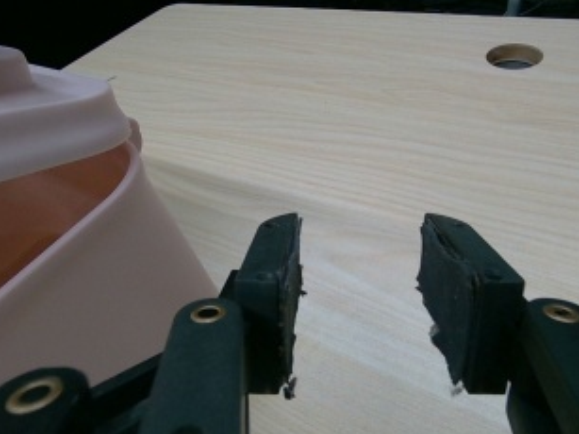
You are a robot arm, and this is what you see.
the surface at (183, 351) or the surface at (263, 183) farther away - The surface at (263, 183).
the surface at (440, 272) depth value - 9 cm.
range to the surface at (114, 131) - 14 cm.
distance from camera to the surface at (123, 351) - 16 cm.
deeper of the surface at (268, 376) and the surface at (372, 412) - The surface at (372, 412).
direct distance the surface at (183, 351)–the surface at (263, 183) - 26 cm.
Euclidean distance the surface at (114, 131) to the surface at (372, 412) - 16 cm.
